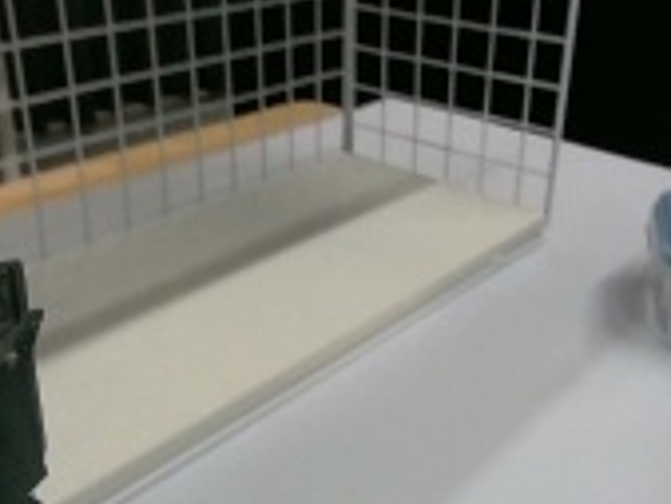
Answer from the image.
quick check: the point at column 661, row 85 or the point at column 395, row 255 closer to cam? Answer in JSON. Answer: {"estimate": "point at column 395, row 255"}
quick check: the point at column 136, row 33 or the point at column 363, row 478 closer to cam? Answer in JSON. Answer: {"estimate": "point at column 363, row 478"}
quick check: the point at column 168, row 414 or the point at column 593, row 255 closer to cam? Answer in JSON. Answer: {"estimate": "point at column 168, row 414"}
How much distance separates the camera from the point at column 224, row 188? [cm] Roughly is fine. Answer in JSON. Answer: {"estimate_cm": 53}
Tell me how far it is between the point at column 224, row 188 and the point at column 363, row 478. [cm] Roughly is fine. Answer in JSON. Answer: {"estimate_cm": 26}
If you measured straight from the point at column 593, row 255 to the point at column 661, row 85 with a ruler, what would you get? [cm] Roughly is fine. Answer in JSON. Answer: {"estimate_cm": 39}
